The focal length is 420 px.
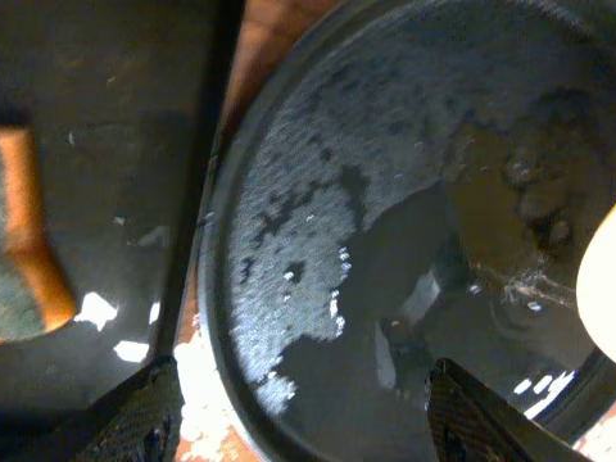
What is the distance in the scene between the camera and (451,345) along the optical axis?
28.5 centimetres

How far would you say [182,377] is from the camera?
23.5 cm

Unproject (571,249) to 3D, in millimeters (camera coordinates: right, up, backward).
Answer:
(190, -13, -300)

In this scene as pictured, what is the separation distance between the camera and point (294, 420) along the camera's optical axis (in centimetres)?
25.9

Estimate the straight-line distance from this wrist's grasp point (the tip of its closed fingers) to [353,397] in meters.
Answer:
0.192

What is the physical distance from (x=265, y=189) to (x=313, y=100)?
5.3 cm

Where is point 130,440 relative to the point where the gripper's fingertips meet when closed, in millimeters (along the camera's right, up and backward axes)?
(-29, -2, 25)

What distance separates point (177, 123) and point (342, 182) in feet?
0.302

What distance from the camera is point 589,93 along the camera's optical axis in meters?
0.273

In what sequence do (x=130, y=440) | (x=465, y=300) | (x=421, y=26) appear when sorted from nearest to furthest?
(x=130, y=440) → (x=421, y=26) → (x=465, y=300)

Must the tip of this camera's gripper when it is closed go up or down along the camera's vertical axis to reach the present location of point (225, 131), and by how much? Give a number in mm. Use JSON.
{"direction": "up", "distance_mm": 83}

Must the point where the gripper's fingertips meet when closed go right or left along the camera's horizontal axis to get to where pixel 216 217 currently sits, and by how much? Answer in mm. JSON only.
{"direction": "left", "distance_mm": 44}

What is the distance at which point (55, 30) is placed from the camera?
17.9 cm

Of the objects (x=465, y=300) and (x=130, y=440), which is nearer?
(x=130, y=440)

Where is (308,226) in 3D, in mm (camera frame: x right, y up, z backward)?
(0, 3, -233)

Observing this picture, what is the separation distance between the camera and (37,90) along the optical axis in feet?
0.595

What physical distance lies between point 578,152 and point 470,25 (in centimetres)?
12.0

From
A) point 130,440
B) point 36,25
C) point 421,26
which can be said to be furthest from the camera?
point 421,26

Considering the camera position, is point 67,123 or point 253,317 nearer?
point 67,123

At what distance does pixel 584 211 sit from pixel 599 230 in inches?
3.24

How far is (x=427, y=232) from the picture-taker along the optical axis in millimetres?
260

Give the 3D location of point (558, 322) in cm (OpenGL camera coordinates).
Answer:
(18.9, -6.9, -31.3)

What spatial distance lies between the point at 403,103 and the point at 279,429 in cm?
20.7

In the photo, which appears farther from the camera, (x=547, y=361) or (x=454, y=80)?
(x=547, y=361)

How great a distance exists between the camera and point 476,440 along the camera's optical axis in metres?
0.071

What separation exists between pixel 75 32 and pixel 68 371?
0.539ft

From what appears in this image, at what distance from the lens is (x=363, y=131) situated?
23.1cm
